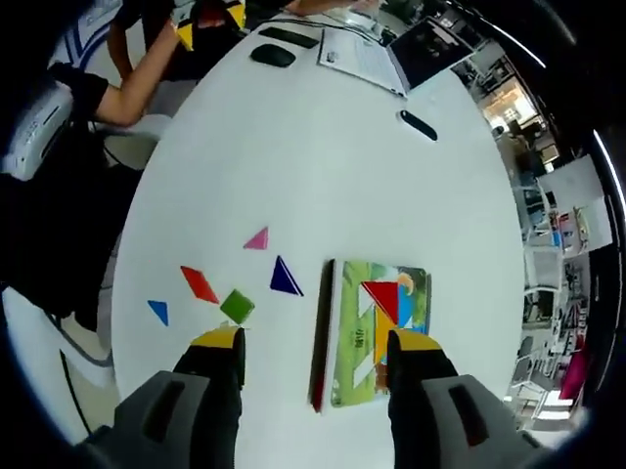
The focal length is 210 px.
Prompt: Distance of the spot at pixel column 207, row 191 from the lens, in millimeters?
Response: around 239 mm

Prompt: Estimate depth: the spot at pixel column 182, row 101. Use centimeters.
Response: around 28.1 cm

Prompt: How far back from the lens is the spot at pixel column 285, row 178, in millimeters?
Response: around 275 mm

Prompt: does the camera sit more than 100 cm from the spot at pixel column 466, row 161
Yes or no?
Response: no

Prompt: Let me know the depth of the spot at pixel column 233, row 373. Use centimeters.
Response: around 7.0 cm

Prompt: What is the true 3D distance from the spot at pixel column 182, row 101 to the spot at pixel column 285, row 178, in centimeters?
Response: around 29.1 cm

